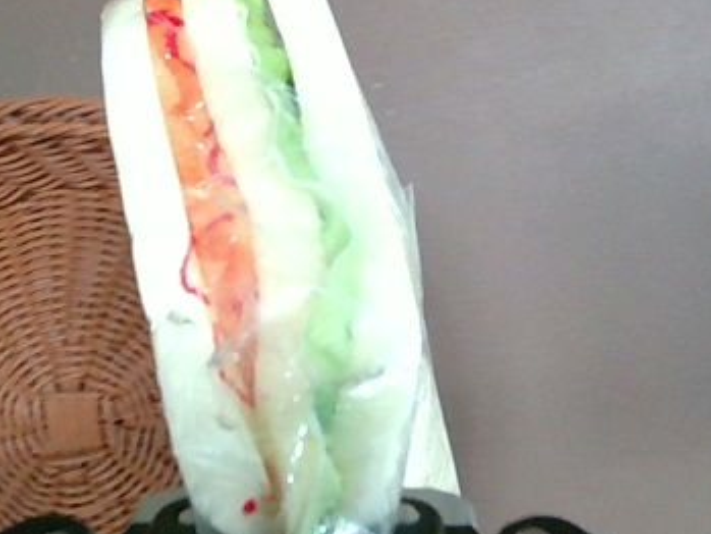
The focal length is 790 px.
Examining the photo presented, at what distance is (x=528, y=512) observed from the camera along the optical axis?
372mm

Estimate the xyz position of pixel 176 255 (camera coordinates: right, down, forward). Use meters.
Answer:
(-0.030, -0.002, 0.134)

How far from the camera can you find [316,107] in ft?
0.49

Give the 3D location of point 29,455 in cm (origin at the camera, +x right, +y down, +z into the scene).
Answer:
(-15.1, 8.7, 37.9)

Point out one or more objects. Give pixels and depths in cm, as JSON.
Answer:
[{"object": "sandwich", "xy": [257, 261], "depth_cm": 13.1}]

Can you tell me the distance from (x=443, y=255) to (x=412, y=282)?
23.6 centimetres

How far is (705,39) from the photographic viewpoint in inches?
13.68

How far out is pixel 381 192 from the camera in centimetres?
14.1

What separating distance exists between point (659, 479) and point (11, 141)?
0.32 meters

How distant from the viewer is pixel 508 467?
371 mm

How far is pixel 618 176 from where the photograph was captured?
356 mm

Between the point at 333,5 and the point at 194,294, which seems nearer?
the point at 194,294

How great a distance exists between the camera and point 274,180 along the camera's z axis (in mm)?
139

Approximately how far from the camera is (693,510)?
36.2 centimetres

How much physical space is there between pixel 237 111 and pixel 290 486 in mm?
69

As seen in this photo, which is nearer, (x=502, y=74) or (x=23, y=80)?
(x=502, y=74)

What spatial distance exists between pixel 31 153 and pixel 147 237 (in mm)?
240

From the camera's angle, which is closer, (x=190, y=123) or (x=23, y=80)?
(x=190, y=123)
